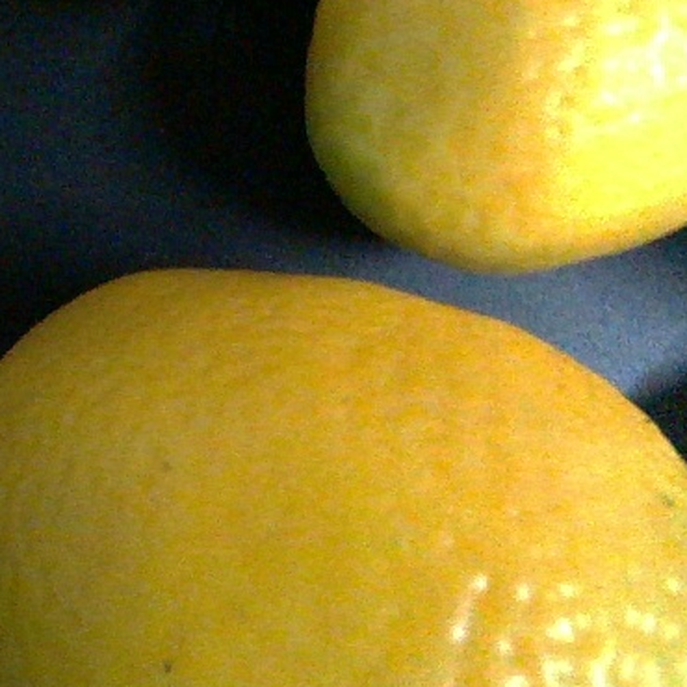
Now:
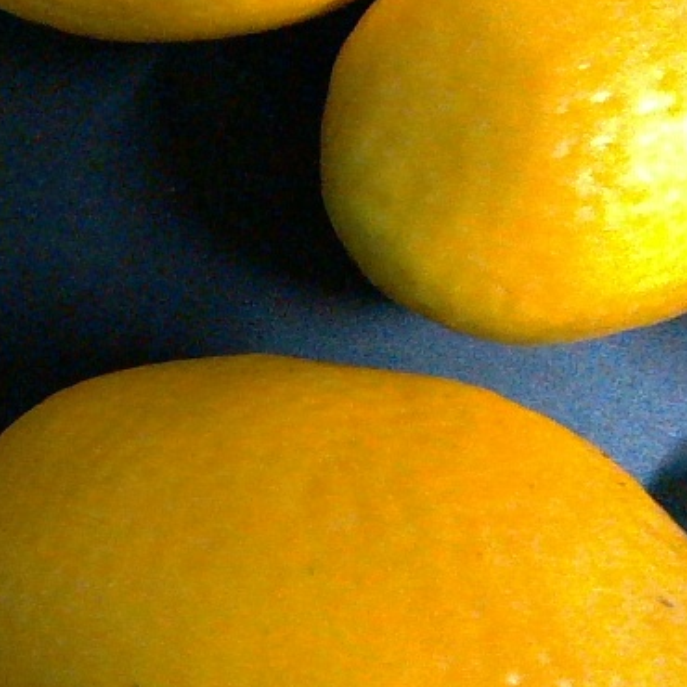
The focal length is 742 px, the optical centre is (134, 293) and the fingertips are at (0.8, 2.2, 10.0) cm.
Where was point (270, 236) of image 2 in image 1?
[255, 171]
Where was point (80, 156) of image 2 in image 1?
[74, 94]
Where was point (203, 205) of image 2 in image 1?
[192, 141]
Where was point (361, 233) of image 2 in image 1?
[342, 162]
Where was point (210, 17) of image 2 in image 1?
out of view
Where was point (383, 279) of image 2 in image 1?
[362, 208]
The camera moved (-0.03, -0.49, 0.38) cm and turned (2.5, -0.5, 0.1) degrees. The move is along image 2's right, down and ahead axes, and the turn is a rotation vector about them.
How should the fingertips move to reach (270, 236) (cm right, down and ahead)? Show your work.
Same point in image 1: (255, 171)
Lens distortion: small
With the camera's turn undone = (255, 171) rotated by (-2.5, 0.5, -0.1) degrees = (261, 204)
Parallax in y = 204 - 236 = -32 px
Pixels from centre = 204 - 293 = -89 px
Depth = (focal length * move down - pixels from centre * move ahead) / parallax = (742 * (-0.49) - (-89) * 0.38) / (-32) = (-363.58 - (-33.82)) / (-32) = -329.76 / (-32) = 10.3 cm
Right of the camera = (x - centre x) * depth / focal length = (270 - 134) * 10.3 / 742 = 1.9 cm
Down from the camera = (y - centre y) * depth / focal length = (236 - 293) * 10.3 / 742 = -0.8 cm
Offset = (right, down, depth) - fingertips = (1.9, -0.8, 10.3) - (0.8, 2.2, 10.0) = (1.1, -3.0, 0.3) cm
Between the fingers? no
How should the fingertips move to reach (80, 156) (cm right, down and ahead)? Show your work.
Same point in image 1: (74, 94)
Lens distortion: small
With the camera's turn undone = (74, 94) rotated by (-2.5, 0.5, -0.1) degrees = (81, 129)
Parallax in y = 129 - 156 = -27 px
Pixels from centre = 129 - 293 = -164 px
Depth = (focal length * move down - pixels from centre * move ahead) / parallax = (742 * (-0.49) - (-164) * 0.38) / (-27) = (-363.58 - (-62.32)) / (-27) = -301.26 / (-27) = 11.2 cm
Right of the camera = (x - centre x) * depth / focal length = (80 - 134) * 11.2 / 742 = -0.8 cm
Down from the camera = (y - centre y) * depth / focal length = (156 - 293) * 11.2 / 742 = -2.1 cm
Offset = (right, down, depth) - fingertips = (-0.8, -2.1, 11.2) - (0.8, 2.2, 10.0) = (-1.6, -4.3, 1.2) cm
Between the fingers? no
